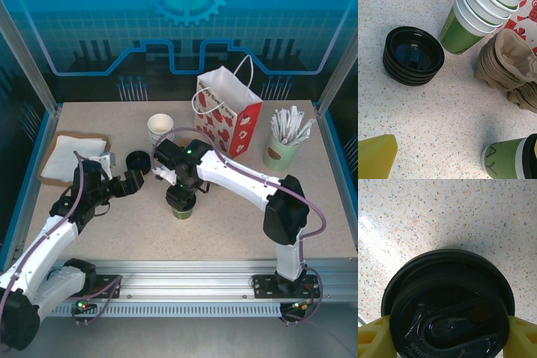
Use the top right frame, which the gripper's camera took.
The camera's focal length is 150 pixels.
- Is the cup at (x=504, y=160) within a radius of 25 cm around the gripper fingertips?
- yes
